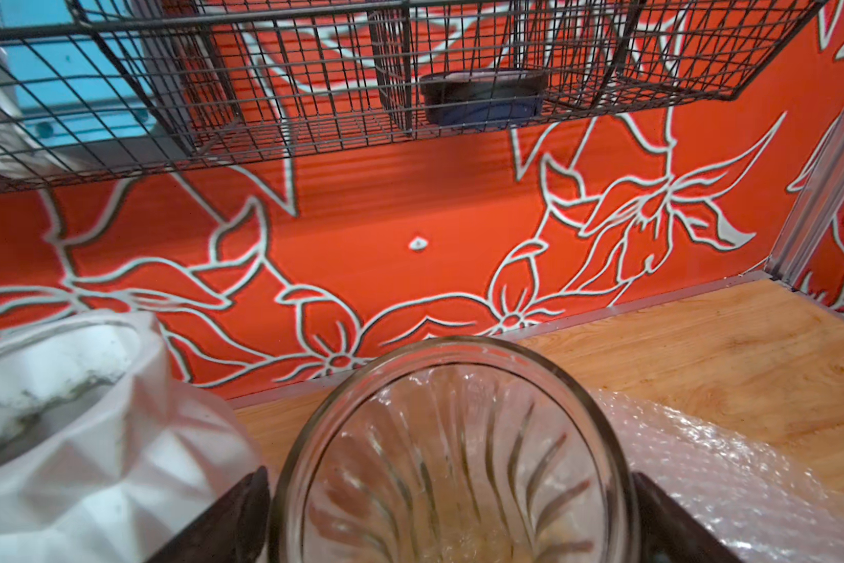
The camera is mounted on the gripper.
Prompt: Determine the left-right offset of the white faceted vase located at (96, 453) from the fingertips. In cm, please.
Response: left by 9 cm

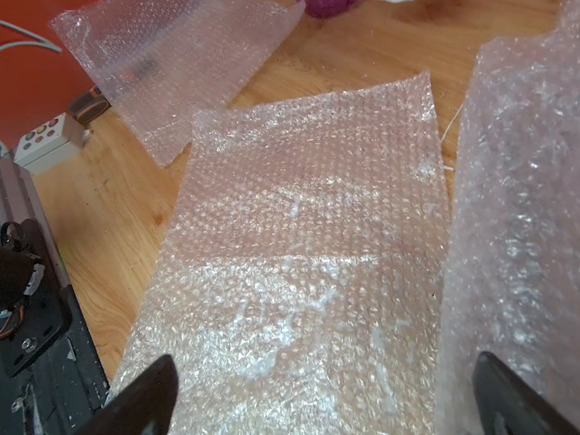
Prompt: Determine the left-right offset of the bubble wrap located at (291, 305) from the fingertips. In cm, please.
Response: left by 3 cm

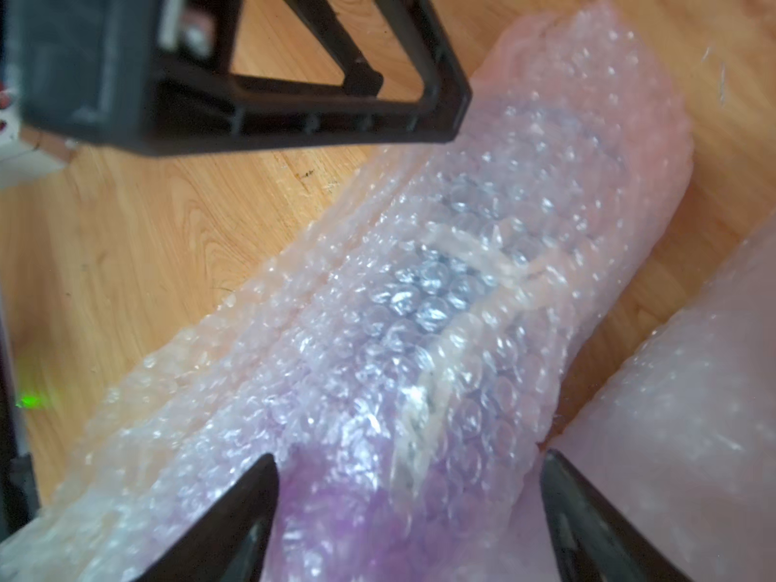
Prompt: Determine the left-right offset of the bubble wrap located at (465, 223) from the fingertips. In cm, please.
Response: right by 2 cm

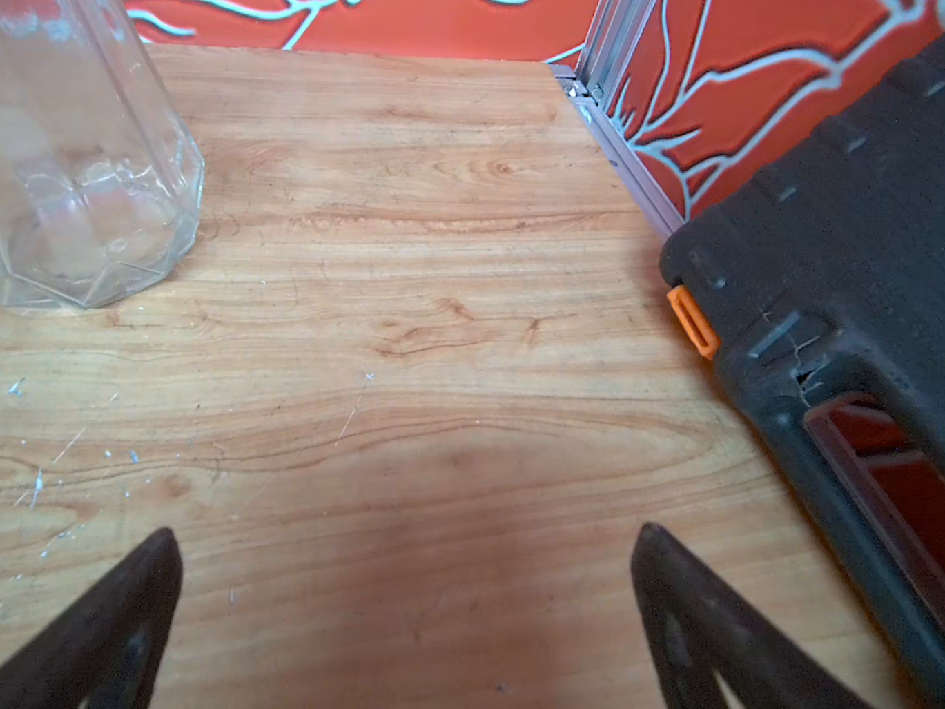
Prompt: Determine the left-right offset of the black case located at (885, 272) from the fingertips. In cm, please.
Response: right by 17 cm

